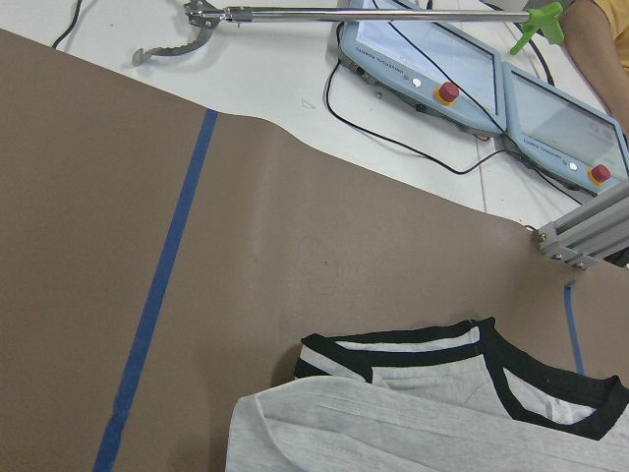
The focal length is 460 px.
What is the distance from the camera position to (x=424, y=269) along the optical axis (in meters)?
0.418

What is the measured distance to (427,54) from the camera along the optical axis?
28.95 inches

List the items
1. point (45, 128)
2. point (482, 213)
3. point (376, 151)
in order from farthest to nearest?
1. point (376, 151)
2. point (482, 213)
3. point (45, 128)

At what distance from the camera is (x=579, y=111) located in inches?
34.44

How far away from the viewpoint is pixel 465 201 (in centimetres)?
65.7

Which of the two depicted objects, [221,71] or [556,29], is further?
[556,29]

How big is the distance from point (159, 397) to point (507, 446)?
0.274m

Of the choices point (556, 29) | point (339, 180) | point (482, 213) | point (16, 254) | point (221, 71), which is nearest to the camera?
point (16, 254)

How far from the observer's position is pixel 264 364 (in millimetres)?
318

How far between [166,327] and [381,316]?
171 mm

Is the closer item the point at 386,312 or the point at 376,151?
the point at 386,312

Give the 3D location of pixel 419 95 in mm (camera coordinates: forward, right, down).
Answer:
(675, 154, -211)

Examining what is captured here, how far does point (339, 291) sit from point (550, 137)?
603 mm

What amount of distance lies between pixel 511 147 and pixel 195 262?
2.005 feet

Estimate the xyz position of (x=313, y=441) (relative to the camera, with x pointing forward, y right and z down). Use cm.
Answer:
(29.6, -0.1, 13.1)

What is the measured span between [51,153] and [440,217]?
343mm

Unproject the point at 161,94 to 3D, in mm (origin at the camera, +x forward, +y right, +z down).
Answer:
(385, -129, -121)

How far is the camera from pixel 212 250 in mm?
339

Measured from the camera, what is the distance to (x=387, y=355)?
1.170 feet

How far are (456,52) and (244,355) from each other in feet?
2.218

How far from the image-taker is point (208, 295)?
0.322m

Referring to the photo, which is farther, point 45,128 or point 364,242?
point 364,242

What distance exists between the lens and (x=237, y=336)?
31.8cm
